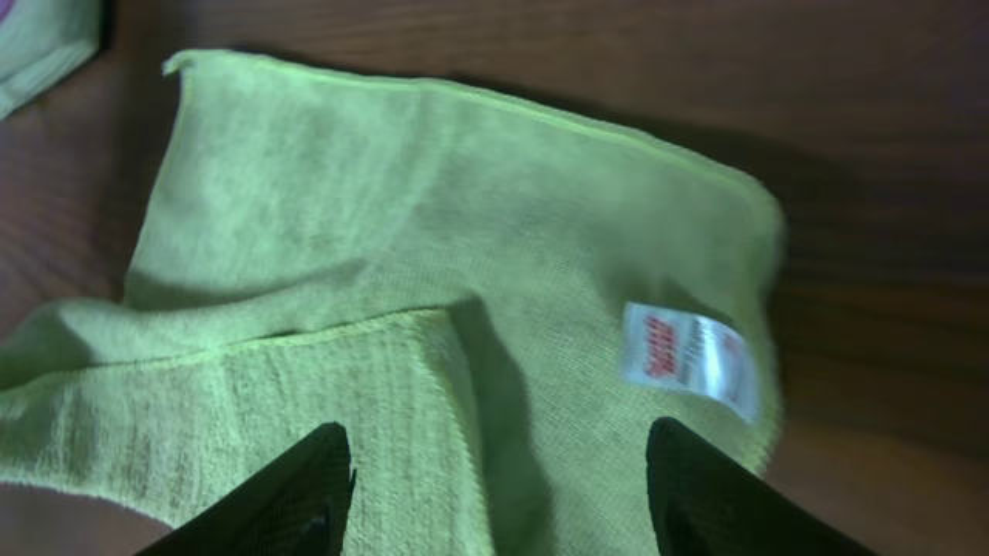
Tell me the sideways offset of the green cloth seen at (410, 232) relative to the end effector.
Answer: 0.030 m to the left.
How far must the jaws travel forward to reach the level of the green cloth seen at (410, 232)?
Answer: 0.102 m.
